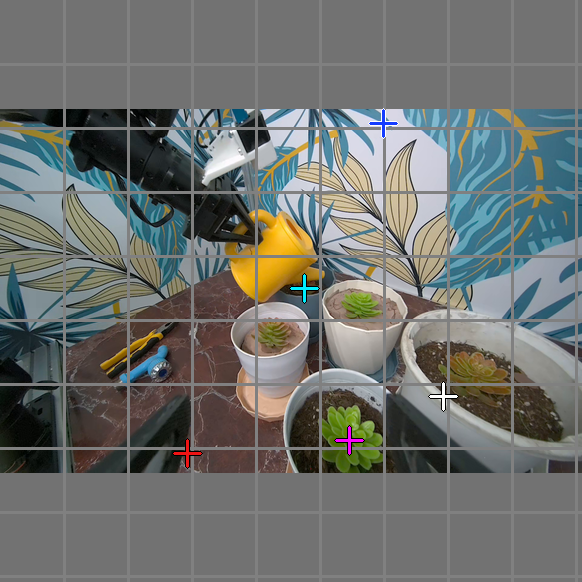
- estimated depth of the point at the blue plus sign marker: 47.9 centimetres
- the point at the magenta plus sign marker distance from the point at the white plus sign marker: 9.9 centimetres
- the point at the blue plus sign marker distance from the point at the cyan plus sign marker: 40.8 centimetres
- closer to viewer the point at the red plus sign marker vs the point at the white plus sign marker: the point at the white plus sign marker
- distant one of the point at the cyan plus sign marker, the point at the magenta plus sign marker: the point at the cyan plus sign marker
